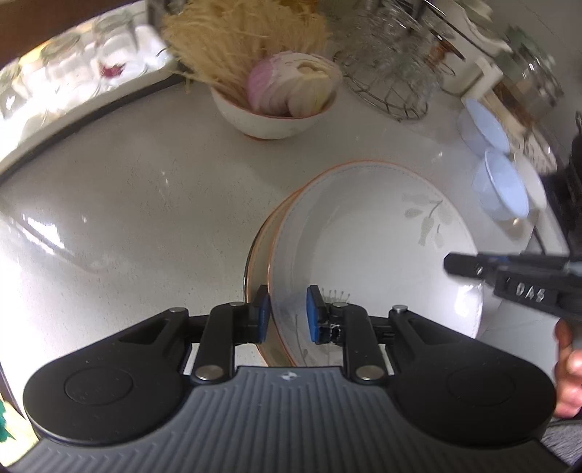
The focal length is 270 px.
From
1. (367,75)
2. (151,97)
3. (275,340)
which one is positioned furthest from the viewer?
(367,75)

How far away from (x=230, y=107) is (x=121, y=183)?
0.121 metres

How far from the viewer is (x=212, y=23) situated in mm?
164

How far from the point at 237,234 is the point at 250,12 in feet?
0.639

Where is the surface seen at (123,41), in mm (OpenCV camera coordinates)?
(-187, -210, 208)

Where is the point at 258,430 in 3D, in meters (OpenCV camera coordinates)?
(-0.006, 0.039, 0.042)

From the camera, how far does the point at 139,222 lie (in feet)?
0.669

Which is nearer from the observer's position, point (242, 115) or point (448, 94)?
point (242, 115)

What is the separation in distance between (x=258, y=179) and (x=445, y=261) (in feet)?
0.600

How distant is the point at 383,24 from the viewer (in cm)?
24.5

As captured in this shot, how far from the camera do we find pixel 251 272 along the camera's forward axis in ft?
0.520

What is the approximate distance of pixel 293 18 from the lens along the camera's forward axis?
216mm

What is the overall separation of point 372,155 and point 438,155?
126 millimetres

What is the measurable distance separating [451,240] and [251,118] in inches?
7.62

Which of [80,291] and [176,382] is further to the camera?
[80,291]

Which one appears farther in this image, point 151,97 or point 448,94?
point 448,94

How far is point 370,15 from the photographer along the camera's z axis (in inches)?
10.24

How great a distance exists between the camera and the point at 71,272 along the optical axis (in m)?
0.171

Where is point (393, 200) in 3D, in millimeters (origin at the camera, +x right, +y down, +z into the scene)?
(83, -22, 207)

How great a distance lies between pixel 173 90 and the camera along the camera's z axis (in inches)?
10.54

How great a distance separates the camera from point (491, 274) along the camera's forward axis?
0.508ft

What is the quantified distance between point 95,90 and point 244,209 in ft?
0.780

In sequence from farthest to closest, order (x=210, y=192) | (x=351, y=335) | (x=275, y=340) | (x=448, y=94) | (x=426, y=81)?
(x=448, y=94)
(x=426, y=81)
(x=210, y=192)
(x=275, y=340)
(x=351, y=335)
